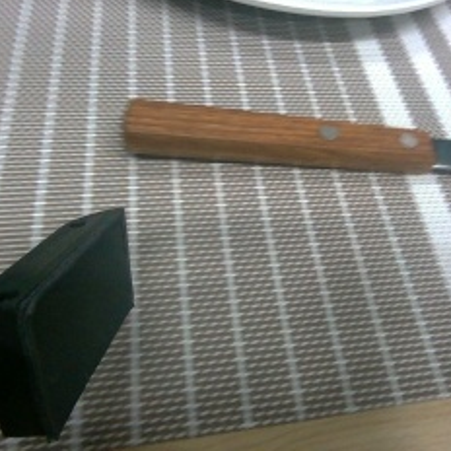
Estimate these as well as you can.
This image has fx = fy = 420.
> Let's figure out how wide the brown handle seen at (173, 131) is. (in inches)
0.6 in
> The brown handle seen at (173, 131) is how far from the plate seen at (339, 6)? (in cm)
8.4 cm
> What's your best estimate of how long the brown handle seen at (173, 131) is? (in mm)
97 mm
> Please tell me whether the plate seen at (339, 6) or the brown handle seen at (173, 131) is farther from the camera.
the plate
